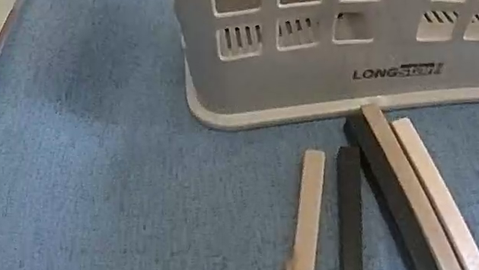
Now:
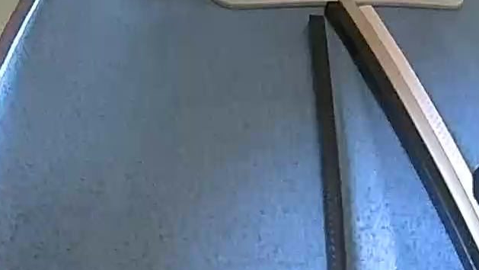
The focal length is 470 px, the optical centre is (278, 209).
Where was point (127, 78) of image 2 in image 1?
out of view
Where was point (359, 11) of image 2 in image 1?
[388, 125]
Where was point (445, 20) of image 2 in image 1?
out of view
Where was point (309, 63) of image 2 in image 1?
[323, 229]
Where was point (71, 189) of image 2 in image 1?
out of view
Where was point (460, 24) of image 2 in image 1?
out of view
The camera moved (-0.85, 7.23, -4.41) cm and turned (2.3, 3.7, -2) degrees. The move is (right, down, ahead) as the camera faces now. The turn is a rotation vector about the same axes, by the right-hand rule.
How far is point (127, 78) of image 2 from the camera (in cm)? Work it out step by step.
In image 1: out of view, so can't triangulate
Depth by eye ≈ 17.0 cm
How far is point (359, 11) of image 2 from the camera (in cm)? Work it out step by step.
In image 1: (388, 125)
Lens distortion: too large to triangulate
Depth by eye ≈ 20.1 cm
